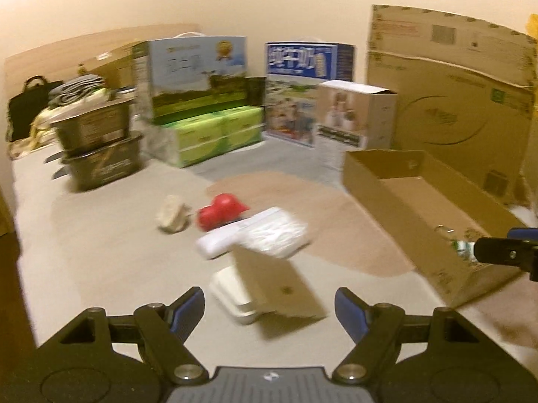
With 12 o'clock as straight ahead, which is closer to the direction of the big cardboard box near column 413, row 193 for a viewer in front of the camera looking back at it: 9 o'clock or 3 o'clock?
9 o'clock
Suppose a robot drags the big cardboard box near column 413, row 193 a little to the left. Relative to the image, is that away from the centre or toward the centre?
toward the centre
